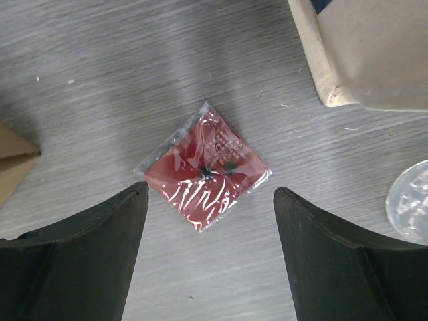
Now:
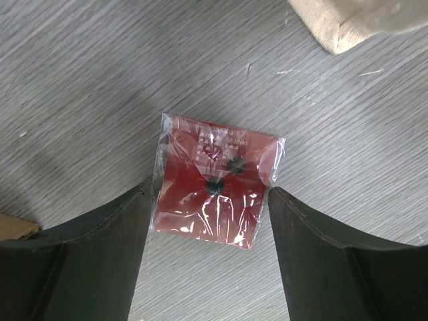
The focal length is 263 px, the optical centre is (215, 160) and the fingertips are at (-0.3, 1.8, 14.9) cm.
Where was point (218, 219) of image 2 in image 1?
[192, 197]
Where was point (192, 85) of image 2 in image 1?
[215, 91]
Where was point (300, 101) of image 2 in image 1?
[290, 132]
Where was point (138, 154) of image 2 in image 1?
[155, 128]
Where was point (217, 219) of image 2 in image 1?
[191, 196]
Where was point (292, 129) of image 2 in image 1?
[278, 150]
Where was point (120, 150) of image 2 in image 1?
[143, 120]
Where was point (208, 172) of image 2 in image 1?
[209, 161]
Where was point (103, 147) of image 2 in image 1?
[130, 113]
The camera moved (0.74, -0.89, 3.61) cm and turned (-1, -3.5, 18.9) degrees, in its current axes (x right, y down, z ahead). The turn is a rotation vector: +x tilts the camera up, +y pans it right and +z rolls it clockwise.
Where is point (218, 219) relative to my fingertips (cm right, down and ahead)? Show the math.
Match in image 1: (192, 197)
Lens distortion: small
Without the rotation = (192, 197) rotated by (1, 3.5, -18.9) degrees = (220, 195)
Parallax in y = 195 - 219 = -24 px
Pixels from centre = 195 - 160 = 35 px
Depth = (focal length · move down - pixels from centre · move ahead) / parallax = (263 · (-0.89) - 35 · 3.61) / (-24) = (-234.07 - 126.35) / (-24) = -360.42 / (-24) = 15.0 cm
Right of the camera = (x - centre x) · depth / focal length = (218 - 215) · 15.0 / 263 = 0.2 cm
Down from the camera = (y - centre y) · depth / focal length = (219 - 160) · 15.0 / 263 = 3.4 cm
From the fingertips = (right, down, depth) - fingertips = (0.2, 3.4, 15.0) - (-0.3, 1.8, 14.9) = (0.5, 1.6, 0.1) cm
Would closing now pinch that exact spot? maybe
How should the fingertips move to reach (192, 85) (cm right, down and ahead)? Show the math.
Match in image 1: (215, 91)
Lens distortion: small
Without the rotation = (215, 91) rotated by (1, 3.5, -18.9) degrees = (208, 87)
Parallax in x = 208 - 192 = 16 px
Pixels from centre = 208 - 215 = -7 px
Depth = (focal length · move right - pixels from centre · move ahead) / parallax = (263 · 0.74 - (-7) · 3.61) / 16 = (194.62 - (-25.27)) / 16 = 219.89 / 16 = 13.7 cm
Right of the camera = (x - centre x) · depth / focal length = (192 - 215) · 13.7 / 263 = -1.2 cm
Down from the camera = (y - centre y) · depth / focal length = (85 - 160) · 13.7 / 263 = -3.9 cm
From the fingertips = (right, down, depth) - fingertips = (-1.2, -3.9, 13.7) - (-0.3, 1.8, 14.9) = (-0.9, -5.7, -1.2) cm
Would closing now pinch that exact spot? no
